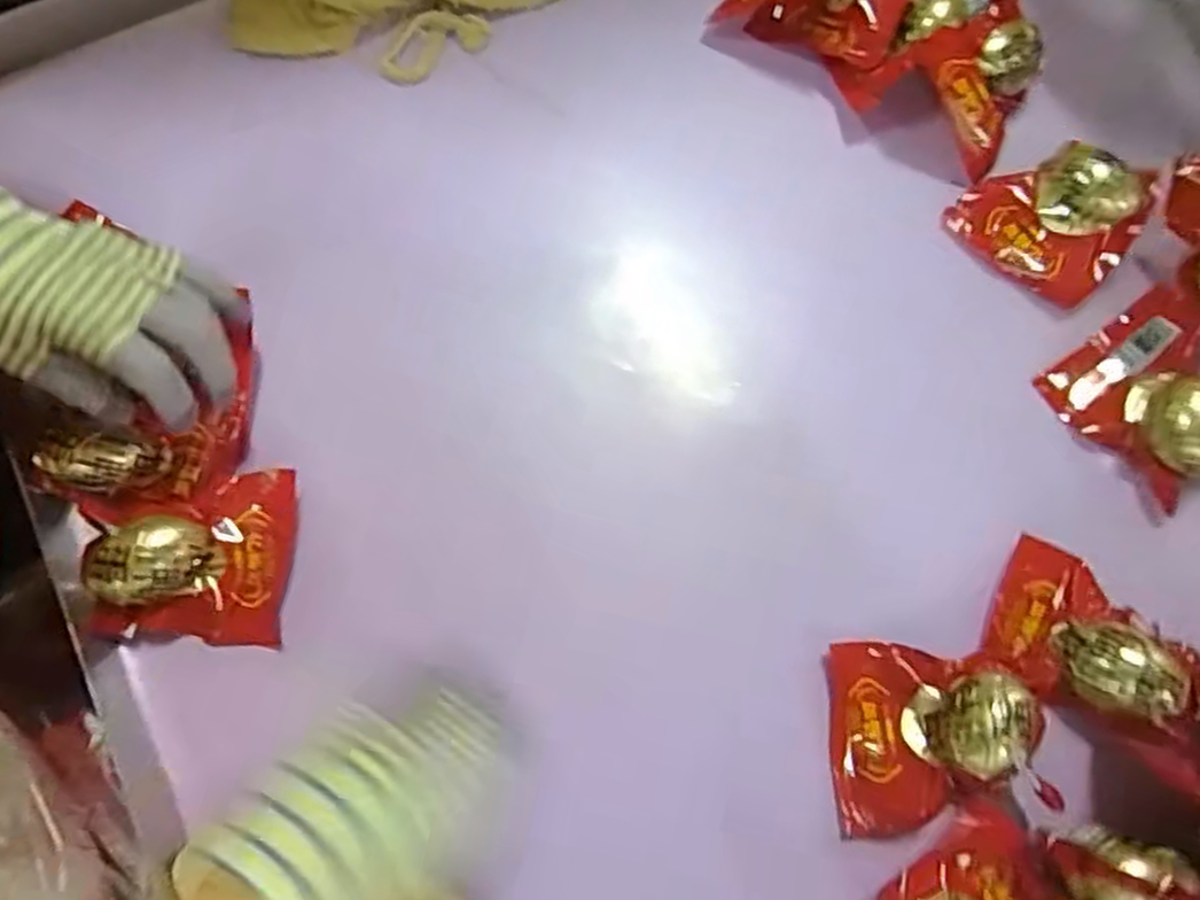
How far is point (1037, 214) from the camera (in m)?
0.50
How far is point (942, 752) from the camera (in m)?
0.42
